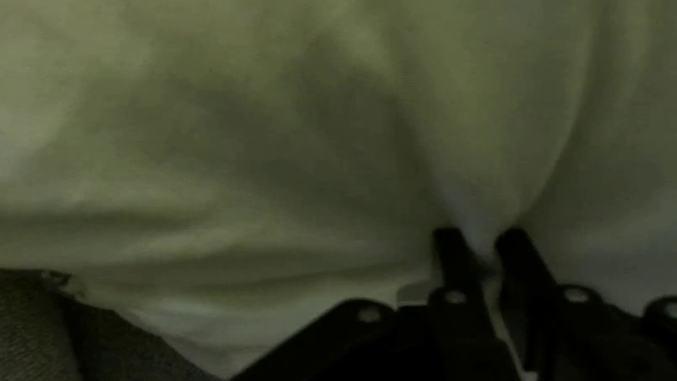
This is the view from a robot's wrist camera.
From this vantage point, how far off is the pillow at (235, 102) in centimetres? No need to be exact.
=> About 15 centimetres
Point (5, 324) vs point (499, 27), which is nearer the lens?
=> Point (499, 27)
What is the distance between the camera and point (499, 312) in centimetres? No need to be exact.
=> About 16 centimetres
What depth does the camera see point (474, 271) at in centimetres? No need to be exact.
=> About 14 centimetres
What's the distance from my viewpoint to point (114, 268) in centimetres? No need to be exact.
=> About 16 centimetres
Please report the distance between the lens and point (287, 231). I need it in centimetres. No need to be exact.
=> About 16 centimetres
